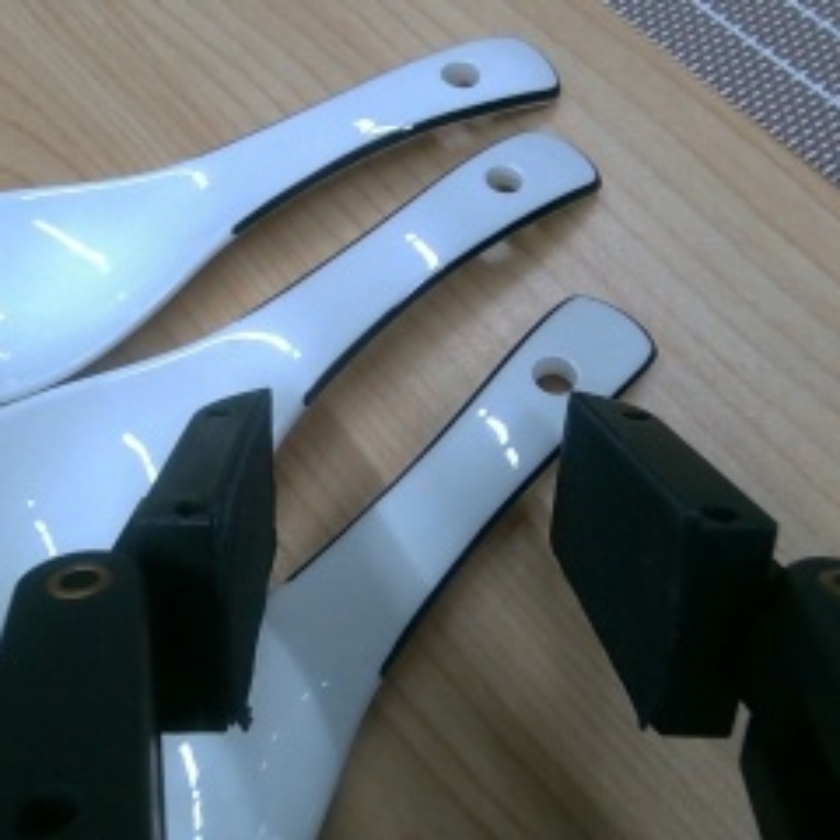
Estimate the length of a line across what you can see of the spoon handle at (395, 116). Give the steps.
Actual size ≈ 6.6 cm
Opposite edges: (222, 192), (540, 54)
Size in pixels = √((540 − 222)² + (192 − 54)²) = 347 px
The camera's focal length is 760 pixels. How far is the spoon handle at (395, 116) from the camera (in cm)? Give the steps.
Depth = focal length × actual size / size in pixels = 760 × 6.6 / 347 = 14.5 cm
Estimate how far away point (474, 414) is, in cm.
11.4
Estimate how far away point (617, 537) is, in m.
0.080
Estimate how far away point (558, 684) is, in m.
0.108
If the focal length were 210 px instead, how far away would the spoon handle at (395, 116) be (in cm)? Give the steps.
Depth = focal length × actual size / size in pixels = 210 × 6.6 / 347 = 4.0 cm
